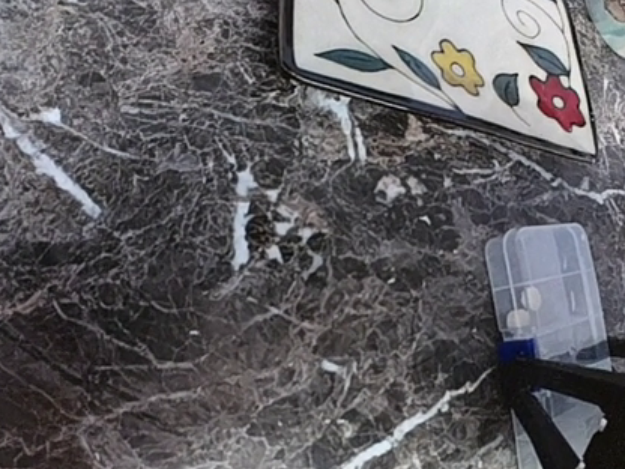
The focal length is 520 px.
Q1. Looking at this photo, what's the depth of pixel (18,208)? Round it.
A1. about 16 centimetres

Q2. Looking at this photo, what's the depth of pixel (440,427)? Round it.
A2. about 21 centimetres

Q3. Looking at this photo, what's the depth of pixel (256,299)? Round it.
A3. about 19 centimetres

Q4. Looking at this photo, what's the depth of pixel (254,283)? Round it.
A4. about 19 centimetres

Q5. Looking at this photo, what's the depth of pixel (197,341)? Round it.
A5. about 18 centimetres

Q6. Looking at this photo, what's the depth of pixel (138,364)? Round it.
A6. about 16 centimetres

